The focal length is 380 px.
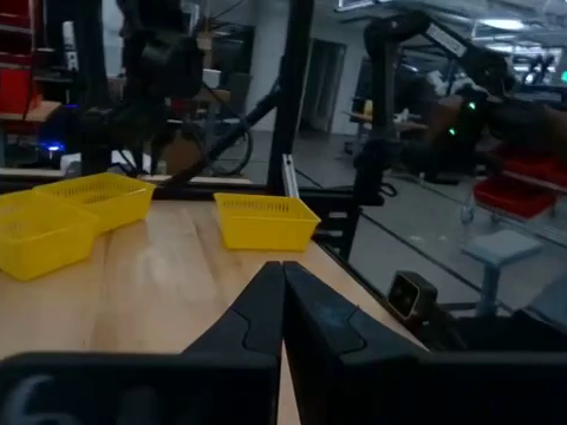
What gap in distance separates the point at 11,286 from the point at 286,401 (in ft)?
1.058

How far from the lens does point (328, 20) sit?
194.69 inches

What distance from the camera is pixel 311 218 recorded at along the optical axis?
2.023ft

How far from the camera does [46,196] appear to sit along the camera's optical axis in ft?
1.679

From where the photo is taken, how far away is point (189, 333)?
1.244 feet

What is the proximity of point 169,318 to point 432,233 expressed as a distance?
10.214 ft

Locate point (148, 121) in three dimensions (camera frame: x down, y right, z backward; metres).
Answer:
(-0.123, -0.183, -0.503)

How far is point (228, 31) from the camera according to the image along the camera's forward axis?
431.8 centimetres

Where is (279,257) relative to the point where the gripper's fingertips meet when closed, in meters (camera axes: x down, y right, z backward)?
(0.049, -0.008, -0.474)

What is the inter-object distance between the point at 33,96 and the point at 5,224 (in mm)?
2191

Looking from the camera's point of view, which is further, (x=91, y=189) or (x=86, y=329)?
(x=91, y=189)

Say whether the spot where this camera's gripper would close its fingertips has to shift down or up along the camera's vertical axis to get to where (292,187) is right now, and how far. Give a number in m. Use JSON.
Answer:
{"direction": "up", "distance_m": 0.071}

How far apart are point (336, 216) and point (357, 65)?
179.33 inches

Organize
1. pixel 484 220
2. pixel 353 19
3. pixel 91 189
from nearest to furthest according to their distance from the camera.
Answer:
pixel 91 189 < pixel 484 220 < pixel 353 19

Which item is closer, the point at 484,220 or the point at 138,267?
the point at 138,267

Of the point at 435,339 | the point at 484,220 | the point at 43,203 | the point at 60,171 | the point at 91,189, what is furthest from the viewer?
the point at 484,220

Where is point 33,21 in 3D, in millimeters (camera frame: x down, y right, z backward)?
(-1612, -2107, -3045)

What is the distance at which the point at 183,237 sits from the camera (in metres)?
0.592

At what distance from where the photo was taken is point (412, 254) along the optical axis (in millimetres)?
2768

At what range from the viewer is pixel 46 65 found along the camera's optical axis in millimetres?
3176

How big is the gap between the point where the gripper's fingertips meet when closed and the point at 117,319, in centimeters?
33.1

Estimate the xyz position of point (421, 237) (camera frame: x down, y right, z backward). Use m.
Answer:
(0.200, 1.068, -3.082)

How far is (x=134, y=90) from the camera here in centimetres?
49.3

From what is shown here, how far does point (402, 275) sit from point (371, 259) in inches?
85.76

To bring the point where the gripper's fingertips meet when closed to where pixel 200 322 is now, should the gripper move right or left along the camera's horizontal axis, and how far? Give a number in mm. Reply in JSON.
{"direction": "left", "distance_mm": 90}
